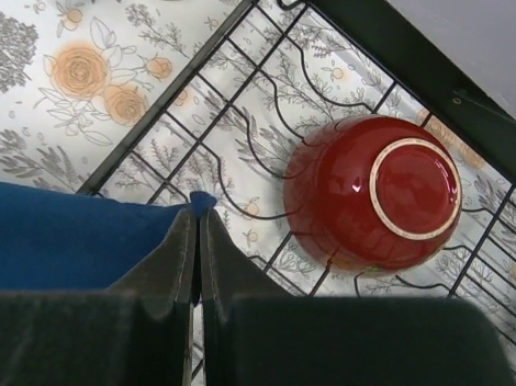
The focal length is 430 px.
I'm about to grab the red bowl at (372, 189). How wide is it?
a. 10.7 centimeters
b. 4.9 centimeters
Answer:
a. 10.7 centimeters
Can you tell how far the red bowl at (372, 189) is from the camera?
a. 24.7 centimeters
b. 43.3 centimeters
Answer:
a. 24.7 centimeters
